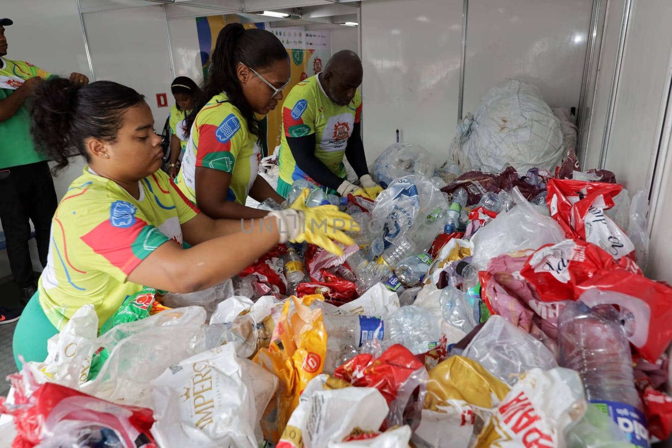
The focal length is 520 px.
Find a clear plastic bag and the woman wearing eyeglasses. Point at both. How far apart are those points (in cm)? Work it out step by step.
Clear plastic bag: at (144, 353), depth ≈ 105.2 cm
Woman wearing eyeglasses: at (233, 124), depth ≈ 161.5 cm
Gap across the image ≈ 57.6 cm
Depth gap = 161.5 − 105.2 = 56.3 cm
Distance = √(gap across the image² + depth gap²) = √(57.6² + 56.3²) = 80.5 cm
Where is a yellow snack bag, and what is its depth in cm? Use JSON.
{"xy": [293, 359], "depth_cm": 101.1}
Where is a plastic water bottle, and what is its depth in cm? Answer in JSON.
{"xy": [387, 329], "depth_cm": 116.1}
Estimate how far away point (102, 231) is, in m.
1.112
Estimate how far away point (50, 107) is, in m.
1.185
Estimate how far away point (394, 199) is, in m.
1.760
